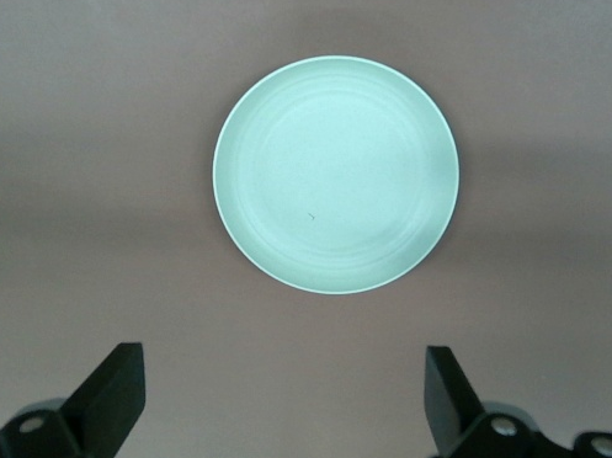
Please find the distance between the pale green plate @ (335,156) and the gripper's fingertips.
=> 30.1 centimeters
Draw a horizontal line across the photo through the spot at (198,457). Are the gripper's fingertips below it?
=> no
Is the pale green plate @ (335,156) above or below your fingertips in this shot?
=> above
